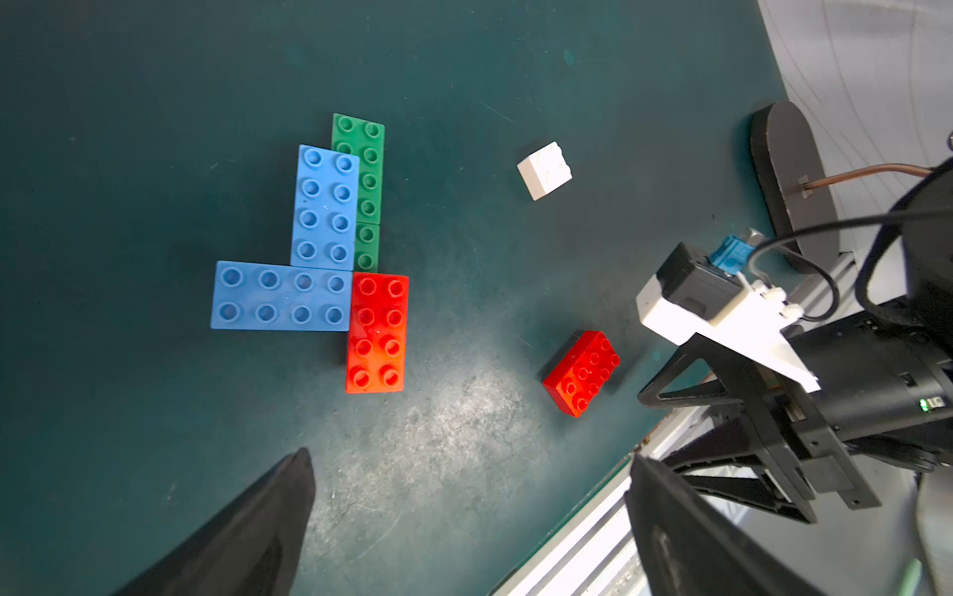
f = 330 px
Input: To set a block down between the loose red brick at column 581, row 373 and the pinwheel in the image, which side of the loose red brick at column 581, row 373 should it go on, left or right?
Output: Left.
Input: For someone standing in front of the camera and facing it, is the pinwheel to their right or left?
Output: Right.
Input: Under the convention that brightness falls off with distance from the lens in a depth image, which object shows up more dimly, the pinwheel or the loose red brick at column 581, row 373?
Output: The loose red brick.
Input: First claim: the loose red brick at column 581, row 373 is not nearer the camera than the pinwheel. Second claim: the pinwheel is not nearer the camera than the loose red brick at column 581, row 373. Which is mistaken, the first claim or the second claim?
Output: The second claim.
